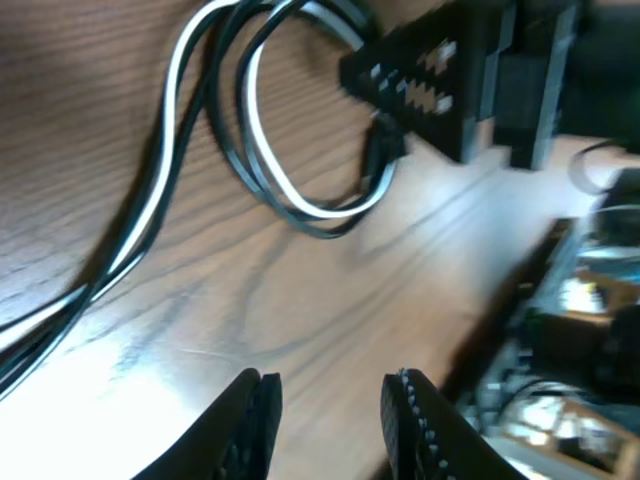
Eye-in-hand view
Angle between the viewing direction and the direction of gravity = 44 deg
